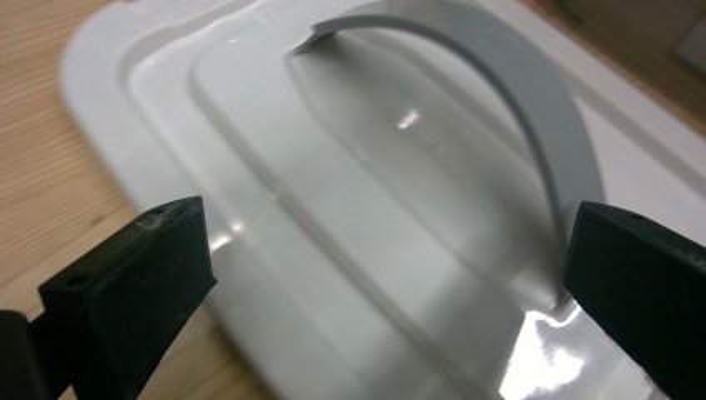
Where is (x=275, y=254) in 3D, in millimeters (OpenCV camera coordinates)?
(-25, 17, 115)

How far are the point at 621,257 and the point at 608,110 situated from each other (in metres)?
0.112

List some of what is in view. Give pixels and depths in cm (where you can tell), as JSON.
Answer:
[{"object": "lid", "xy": [350, 242], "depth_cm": 11.9}, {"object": "handle", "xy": [507, 92]}]

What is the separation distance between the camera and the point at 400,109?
14.3cm

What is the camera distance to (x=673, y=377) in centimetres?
6.3

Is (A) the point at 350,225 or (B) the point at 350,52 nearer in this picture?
(A) the point at 350,225

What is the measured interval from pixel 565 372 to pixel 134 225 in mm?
123

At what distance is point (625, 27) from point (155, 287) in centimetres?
22.6

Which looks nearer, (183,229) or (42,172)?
(183,229)

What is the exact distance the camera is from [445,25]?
0.095 m

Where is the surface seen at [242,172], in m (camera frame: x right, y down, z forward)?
(-0.038, -0.010, 0.125)

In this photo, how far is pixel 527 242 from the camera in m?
0.125

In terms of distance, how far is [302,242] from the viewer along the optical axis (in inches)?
4.63

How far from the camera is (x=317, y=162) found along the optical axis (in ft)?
0.426

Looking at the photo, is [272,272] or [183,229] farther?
[272,272]

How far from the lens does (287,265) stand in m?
0.114

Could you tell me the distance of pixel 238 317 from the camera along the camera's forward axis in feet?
0.351

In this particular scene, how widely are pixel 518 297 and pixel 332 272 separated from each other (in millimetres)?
61
